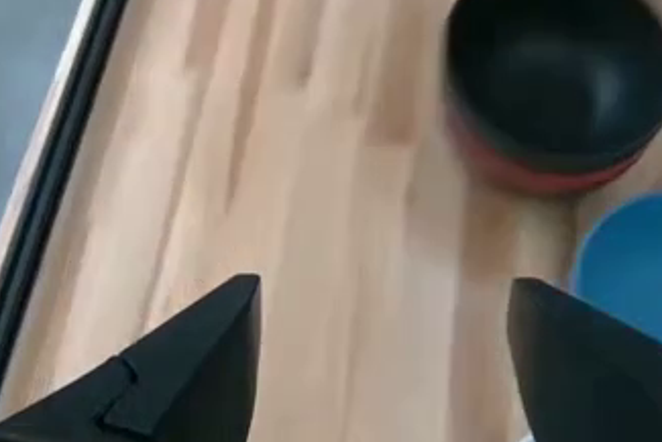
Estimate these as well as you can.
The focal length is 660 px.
Q: In the approach direction, what's the distance between the fingertips and the black bowl at pixel (561, 49)?
A: Around 392 millimeters to go.
